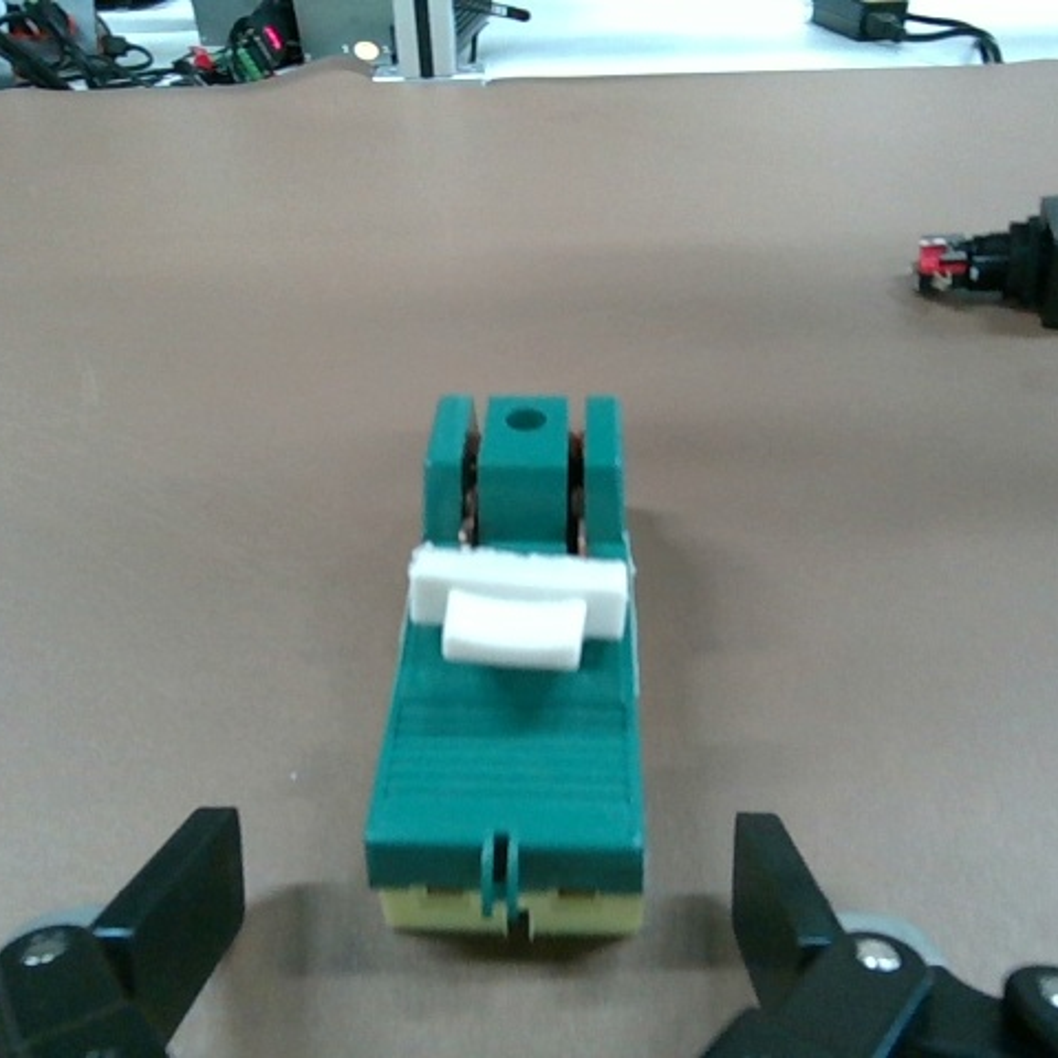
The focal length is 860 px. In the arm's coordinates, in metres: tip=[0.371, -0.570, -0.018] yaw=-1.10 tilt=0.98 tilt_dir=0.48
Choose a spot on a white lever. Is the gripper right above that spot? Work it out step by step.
White lever: at (519, 609)
Spot straight below the gripper: (486, 861)
Error right in the image ~ 0.008 m
Error up in the image ~ 0.025 m
Image right, in the arm's axes = (cos(yaw), sin(yaw)) = (cos(-1.10), sin(-1.10)) = (0.454, -0.891)
Image up, in the arm's axes = (-sin(yaw), cos(yaw)) = (0.891, 0.454)
Move = error right * image right + error up * image up = 0.008 * (0.454, -0.891) + 0.025 * (0.891, 0.454) = (0.026, 0.004) m
Goal = tip + move = (0.371, -0.570) + (0.026, 0.004) = (0.397, -0.566) m
Length of the move = sqrt(0.026**2 + 0.004**2) = 0.026 m
Lined up (within 0.02 m)? 0.026 >= 0.02, so no
